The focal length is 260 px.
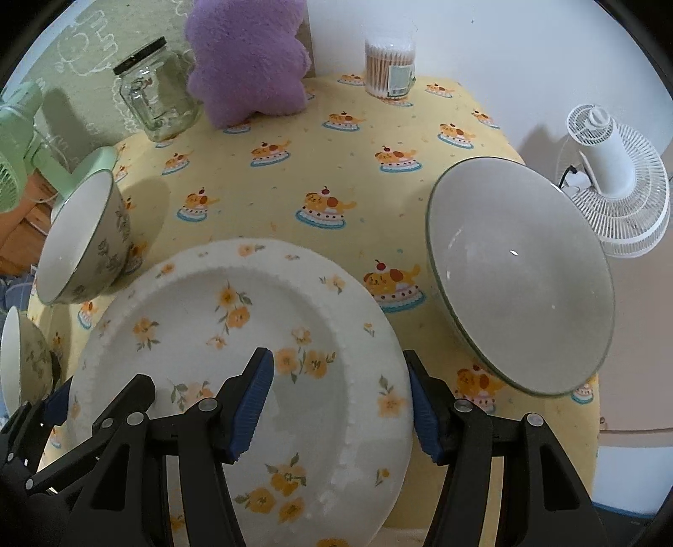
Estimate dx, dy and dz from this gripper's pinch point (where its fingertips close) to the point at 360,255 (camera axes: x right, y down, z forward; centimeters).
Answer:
(1.6, -5.8, 4.0)

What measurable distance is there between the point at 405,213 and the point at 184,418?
17.9 centimetres

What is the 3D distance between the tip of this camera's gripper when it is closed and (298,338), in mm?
23

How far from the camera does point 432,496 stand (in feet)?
0.37

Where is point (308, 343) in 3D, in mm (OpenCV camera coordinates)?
(-13, 27, 126)

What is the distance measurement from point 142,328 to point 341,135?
226mm

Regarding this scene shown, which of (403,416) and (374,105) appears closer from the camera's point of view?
(403,416)

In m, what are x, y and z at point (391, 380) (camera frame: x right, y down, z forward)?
(0.023, 0.038, 0.100)

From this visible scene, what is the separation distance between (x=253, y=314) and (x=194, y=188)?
14.9cm

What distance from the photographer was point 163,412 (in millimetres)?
121

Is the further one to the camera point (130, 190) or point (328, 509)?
point (130, 190)

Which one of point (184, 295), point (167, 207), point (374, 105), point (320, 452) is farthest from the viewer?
point (374, 105)

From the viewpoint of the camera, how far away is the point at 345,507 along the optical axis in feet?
0.23

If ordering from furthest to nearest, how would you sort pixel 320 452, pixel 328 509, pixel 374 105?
1. pixel 374 105
2. pixel 320 452
3. pixel 328 509

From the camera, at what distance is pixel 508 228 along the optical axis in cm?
12.7

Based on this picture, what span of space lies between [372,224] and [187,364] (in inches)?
6.02

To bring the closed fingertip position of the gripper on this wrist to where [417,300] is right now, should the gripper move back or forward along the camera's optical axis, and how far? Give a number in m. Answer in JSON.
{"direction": "forward", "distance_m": 0.028}

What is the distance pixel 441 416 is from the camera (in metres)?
0.07

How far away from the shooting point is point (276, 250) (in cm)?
14.5

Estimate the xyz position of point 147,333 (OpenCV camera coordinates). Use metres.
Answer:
(-0.119, 0.028, 0.132)

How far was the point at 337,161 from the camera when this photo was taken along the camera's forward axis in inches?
7.85

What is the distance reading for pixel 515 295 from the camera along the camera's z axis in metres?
0.13

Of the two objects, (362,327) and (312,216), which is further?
(312,216)

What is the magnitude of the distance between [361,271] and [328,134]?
143 mm

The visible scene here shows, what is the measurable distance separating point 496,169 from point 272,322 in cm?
14.9

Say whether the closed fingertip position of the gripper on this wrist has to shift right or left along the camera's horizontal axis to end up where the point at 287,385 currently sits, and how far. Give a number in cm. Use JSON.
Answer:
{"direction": "left", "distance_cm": 2.5}

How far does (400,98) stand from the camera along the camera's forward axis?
0.770 ft
